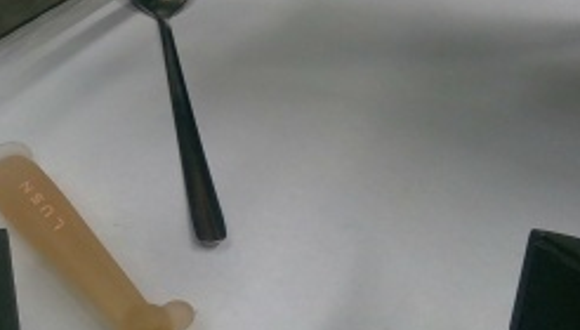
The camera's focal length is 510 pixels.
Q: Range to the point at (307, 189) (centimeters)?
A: ~19.0 cm.
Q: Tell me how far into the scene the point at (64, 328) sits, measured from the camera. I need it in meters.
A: ~0.132 m.
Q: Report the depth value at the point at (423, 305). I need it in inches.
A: ~6.5 in.
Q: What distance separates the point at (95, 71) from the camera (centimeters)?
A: ~21.0 cm.
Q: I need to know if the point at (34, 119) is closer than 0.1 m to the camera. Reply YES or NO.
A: NO.
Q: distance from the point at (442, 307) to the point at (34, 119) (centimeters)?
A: ~15.9 cm.
